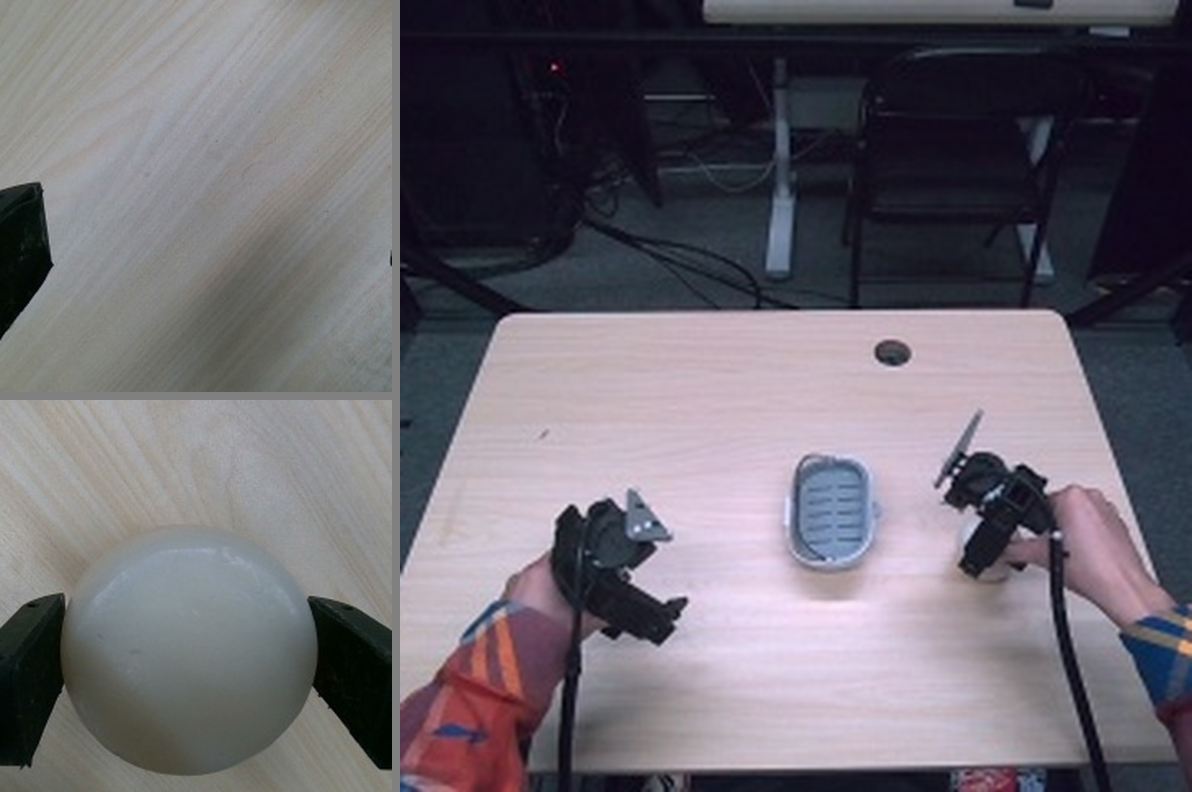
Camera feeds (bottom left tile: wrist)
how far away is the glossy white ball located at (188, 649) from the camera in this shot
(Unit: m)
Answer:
0.076 m
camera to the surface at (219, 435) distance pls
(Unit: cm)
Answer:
12.8 cm
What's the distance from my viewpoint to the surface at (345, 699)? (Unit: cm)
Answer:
8.4 cm
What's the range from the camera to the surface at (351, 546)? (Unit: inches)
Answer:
5.8 in
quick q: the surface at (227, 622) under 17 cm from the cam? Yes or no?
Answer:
yes
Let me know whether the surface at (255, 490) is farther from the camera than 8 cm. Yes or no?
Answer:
yes
